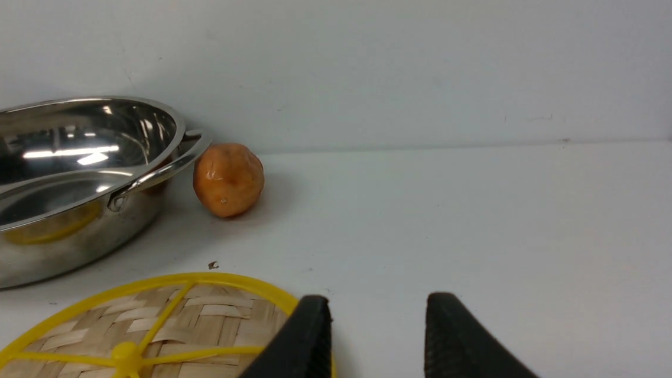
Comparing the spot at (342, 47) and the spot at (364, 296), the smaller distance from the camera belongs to the spot at (364, 296).
